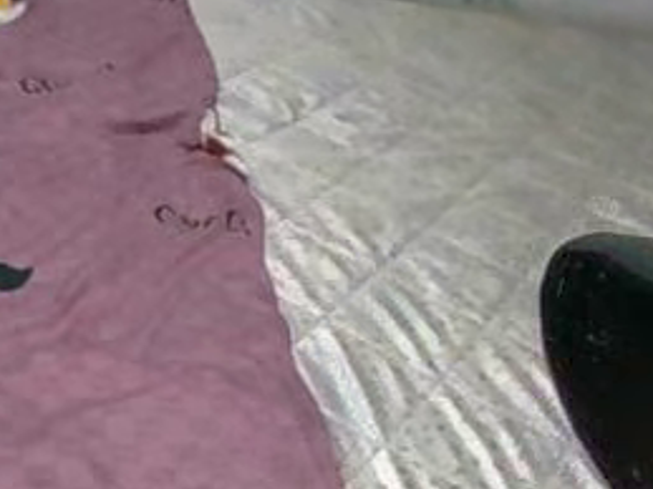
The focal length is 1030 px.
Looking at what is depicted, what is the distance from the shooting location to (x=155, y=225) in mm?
805

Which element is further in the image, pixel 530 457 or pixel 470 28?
pixel 470 28

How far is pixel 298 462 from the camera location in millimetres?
628

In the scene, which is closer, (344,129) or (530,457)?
(530,457)

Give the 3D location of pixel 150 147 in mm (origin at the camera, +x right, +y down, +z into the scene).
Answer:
(-157, -86, 893)

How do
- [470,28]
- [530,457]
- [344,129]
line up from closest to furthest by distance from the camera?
1. [530,457]
2. [344,129]
3. [470,28]

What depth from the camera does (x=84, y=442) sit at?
593 millimetres

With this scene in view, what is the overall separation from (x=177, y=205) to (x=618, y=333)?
75.9 centimetres

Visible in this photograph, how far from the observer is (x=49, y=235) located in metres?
0.753

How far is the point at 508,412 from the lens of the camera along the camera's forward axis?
777 millimetres

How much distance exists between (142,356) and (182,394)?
0.138 ft

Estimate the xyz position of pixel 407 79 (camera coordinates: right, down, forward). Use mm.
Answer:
(94, -200, 1256)

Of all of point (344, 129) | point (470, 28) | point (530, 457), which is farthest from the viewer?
point (470, 28)

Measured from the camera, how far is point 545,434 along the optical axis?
30.18 inches

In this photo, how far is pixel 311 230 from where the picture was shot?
0.903m

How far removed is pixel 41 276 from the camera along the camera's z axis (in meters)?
0.711

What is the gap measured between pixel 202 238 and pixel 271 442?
0.227 m

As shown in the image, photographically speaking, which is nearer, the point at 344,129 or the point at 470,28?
the point at 344,129

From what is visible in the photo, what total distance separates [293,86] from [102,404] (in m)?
0.603

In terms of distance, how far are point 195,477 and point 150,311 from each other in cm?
15.5

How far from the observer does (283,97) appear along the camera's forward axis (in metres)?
1.116

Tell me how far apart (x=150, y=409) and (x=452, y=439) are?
0.221m

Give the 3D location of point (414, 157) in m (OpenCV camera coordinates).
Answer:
(0.088, -0.091, 1.081)
